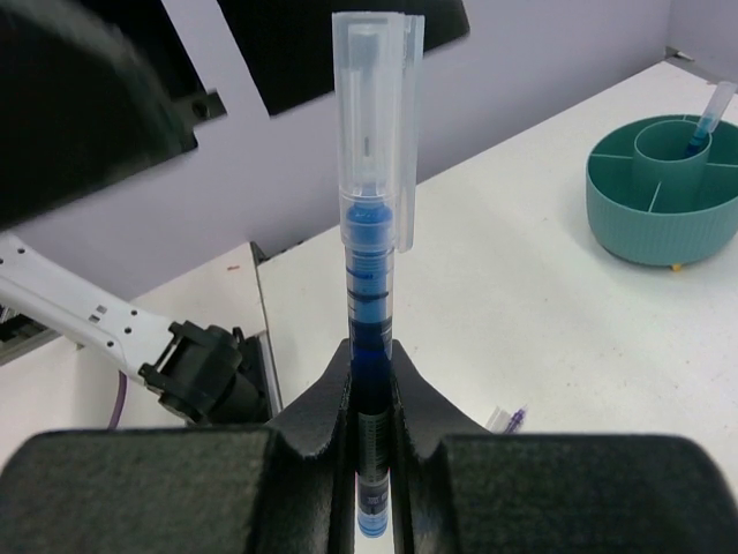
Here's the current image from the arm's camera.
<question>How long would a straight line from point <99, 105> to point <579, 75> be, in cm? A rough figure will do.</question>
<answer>Approximately 78 centimeters</answer>
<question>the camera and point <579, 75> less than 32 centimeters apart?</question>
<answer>No</answer>
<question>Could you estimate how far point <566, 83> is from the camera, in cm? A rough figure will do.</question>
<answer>Approximately 71 centimeters</answer>
